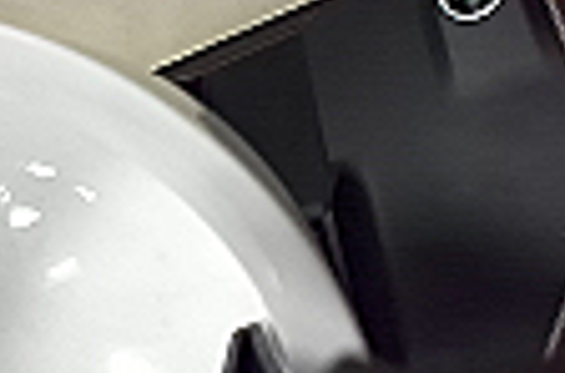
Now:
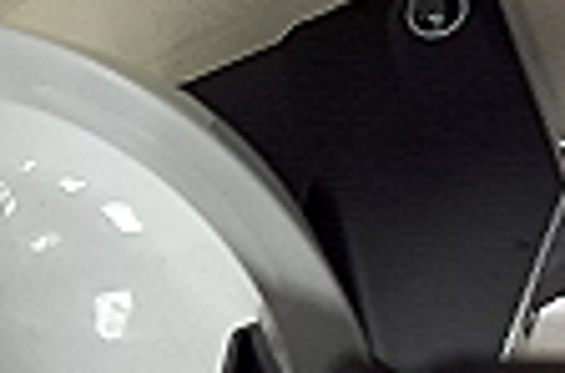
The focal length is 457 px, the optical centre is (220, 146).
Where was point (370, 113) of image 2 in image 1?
[400, 100]
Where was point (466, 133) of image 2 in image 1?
[504, 120]
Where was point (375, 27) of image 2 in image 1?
[405, 11]
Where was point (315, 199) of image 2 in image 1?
[342, 190]
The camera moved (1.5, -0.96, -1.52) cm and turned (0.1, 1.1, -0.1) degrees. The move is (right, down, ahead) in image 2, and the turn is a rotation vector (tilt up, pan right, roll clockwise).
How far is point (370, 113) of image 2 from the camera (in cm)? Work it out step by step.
Match in image 1: (400, 100)
Lens distortion: small
Without the rotation = (400, 100) rotated by (-0.1, -1.1, 0.1) degrees = (390, 101)
Disparity in x = 390 - 370 = 20 px
Pixels from centre = 390 - 220 = 170 px
Depth = (focal length * move right - pixels from centre * move ahead) / disparity = (457 * 1.5 - 170 * (-1.52)) / 20 = (685.5 - (-258.4)) / 20 = 943.9 / 20 = 47.2 cm
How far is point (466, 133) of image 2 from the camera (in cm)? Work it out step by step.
Match in image 1: (504, 120)
Lens distortion: small
Without the rotation = (504, 120) rotated by (-0.1, -1.1, 0.1) degrees = (492, 122)
Disparity in x = 492 - 466 = 26 px
Pixels from centre = 492 - 220 = 272 px
Depth = (focal length * move right - pixels from centre * move ahead) / disparity = (457 * 1.5 - 272 * (-1.52)) / 26 = (685.5 - (-413.44)) / 26 = 1098.94 / 26 = 42.3 cm
